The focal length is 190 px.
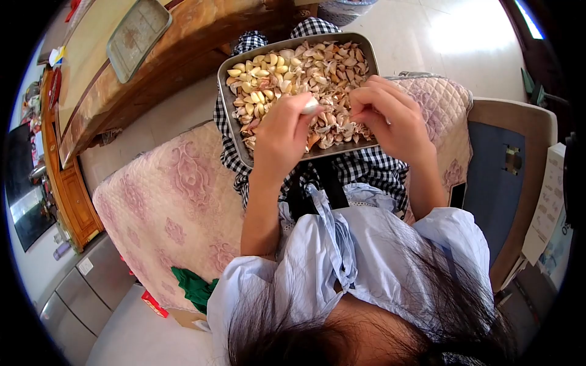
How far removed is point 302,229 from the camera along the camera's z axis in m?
0.251

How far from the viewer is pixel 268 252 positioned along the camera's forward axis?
0.327 m

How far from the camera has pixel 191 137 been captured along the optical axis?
0.431 meters

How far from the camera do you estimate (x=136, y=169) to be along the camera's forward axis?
458mm

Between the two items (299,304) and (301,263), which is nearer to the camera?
(299,304)

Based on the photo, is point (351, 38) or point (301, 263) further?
point (351, 38)

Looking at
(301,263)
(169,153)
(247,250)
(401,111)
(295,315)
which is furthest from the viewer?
(169,153)

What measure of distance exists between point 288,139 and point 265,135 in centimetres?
2.3

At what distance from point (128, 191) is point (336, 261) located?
0.721 meters

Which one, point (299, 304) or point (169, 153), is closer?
point (299, 304)

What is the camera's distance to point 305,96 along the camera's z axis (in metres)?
0.173

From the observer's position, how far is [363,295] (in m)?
0.168

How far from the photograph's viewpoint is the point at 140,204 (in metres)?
0.514

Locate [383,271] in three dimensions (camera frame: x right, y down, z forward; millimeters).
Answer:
(101, 101, 173)

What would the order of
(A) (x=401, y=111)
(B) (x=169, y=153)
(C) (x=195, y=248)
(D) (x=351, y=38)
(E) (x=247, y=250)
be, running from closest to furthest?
(A) (x=401, y=111), (D) (x=351, y=38), (E) (x=247, y=250), (B) (x=169, y=153), (C) (x=195, y=248)

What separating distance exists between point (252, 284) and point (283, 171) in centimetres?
14.1

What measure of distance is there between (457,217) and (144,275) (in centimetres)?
125.8

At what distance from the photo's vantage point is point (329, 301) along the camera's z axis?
0.548ft

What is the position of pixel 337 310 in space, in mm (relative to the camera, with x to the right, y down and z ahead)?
(47, 135, 159)

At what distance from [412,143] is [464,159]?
1.597 feet

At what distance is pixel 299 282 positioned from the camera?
7.36 inches

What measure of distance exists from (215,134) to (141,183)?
13.11 inches

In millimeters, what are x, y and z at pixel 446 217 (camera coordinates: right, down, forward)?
(206, 49, 185)
